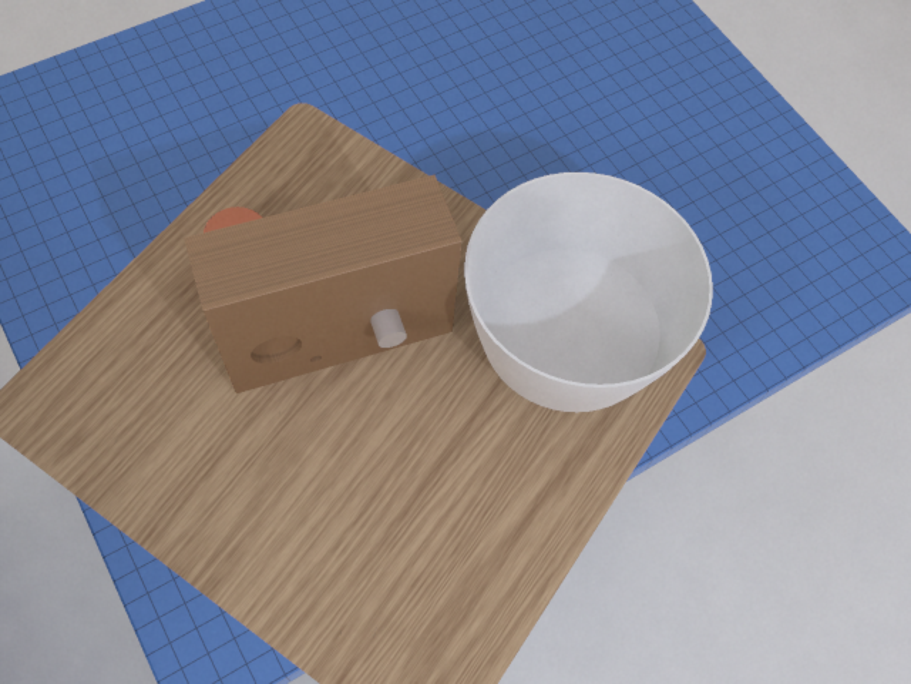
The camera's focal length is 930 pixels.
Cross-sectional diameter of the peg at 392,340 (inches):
0.9
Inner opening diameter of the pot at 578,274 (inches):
7.1
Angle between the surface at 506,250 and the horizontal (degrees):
77
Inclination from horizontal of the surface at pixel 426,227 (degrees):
0
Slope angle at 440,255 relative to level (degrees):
90
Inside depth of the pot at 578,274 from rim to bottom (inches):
3.2
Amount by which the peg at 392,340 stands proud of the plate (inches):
0.8
